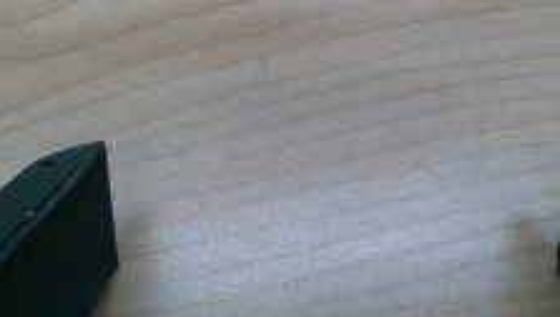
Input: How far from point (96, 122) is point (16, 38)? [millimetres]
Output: 31 millimetres
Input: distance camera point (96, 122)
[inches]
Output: 4.6 inches
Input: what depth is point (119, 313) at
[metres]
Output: 0.099 metres
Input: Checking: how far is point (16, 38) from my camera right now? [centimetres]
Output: 12.5 centimetres
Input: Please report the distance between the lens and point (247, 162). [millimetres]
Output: 111 millimetres
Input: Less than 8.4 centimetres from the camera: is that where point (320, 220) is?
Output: No
